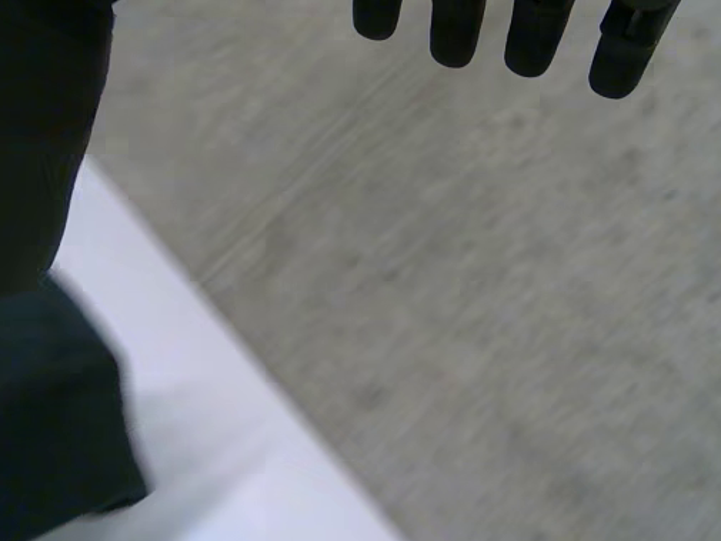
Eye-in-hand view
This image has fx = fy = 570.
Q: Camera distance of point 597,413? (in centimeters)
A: approximately 51.3 centimeters
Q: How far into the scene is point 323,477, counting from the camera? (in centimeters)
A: approximately 53.1 centimeters
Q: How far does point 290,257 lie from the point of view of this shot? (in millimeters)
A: approximately 578 millimeters
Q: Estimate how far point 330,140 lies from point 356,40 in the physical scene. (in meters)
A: approximately 0.101 meters
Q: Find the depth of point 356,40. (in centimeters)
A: approximately 55.3 centimeters
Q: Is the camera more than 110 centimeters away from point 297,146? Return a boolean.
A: false
